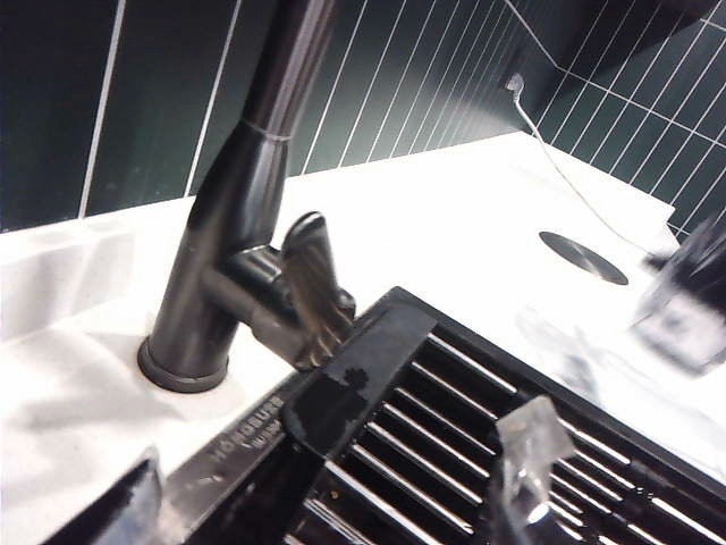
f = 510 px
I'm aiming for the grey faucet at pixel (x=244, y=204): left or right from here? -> Left
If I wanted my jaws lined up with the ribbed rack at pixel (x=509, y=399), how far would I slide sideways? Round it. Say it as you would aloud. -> Right by twelve centimetres
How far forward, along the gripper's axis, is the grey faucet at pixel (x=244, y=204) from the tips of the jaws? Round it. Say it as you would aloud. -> Fifteen centimetres
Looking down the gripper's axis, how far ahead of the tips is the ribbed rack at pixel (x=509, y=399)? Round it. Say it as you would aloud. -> Twenty-six centimetres
